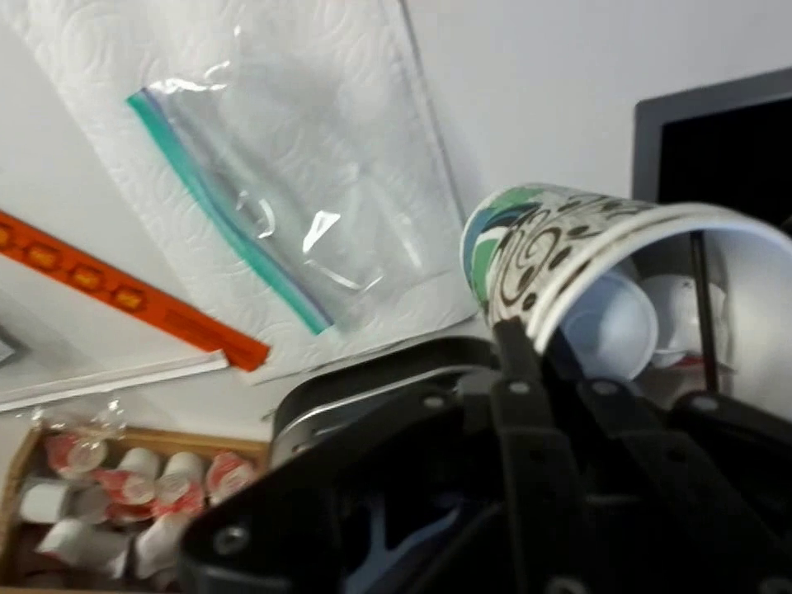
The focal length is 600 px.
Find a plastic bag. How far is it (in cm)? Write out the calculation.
Location: (306, 211)
Opposite edges: (220, 63), (386, 305)
Apparent span = sqrt((386 - 220)^2 + (305 - 63)^2) = 293 px
Real span: about 18.1 cm
Distance from the camera = focal length * real span / apparent span = 600 * 18.1 / 293 = 37.1 cm
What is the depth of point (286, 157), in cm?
35.5
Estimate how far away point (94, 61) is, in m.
0.31
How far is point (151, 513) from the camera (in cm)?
46.1
